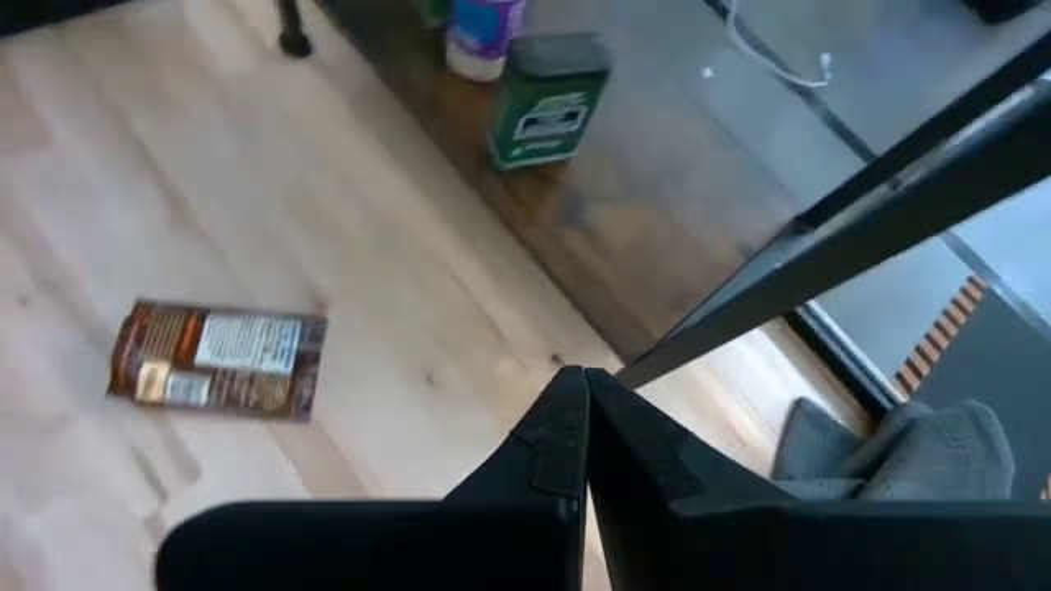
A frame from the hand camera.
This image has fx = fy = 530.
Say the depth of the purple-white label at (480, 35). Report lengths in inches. 13.6 inches, roughly.
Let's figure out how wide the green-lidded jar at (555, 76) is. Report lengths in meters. About 0.060 meters across.
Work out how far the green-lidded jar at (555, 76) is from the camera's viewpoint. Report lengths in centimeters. 29.2 centimeters, roughly.
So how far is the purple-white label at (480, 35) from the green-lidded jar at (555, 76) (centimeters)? Close to 8.7 centimeters.
